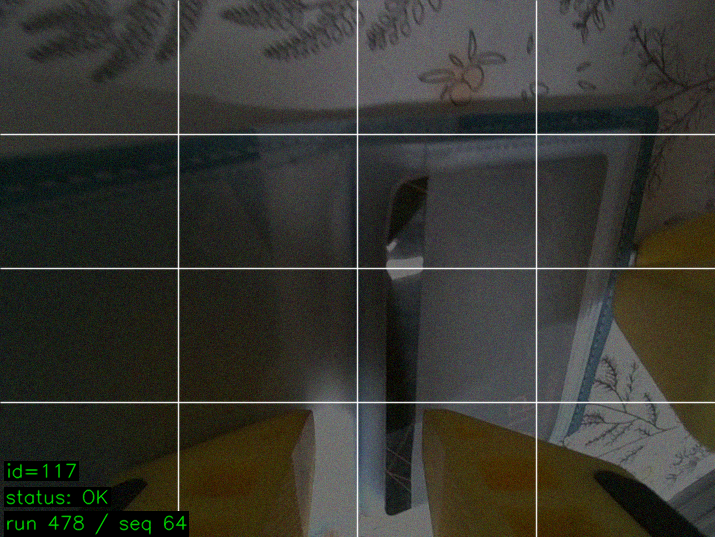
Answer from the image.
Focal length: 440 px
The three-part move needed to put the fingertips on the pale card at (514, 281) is 0.03 metres right, 0.03 metres up and 0.02 metres forward.
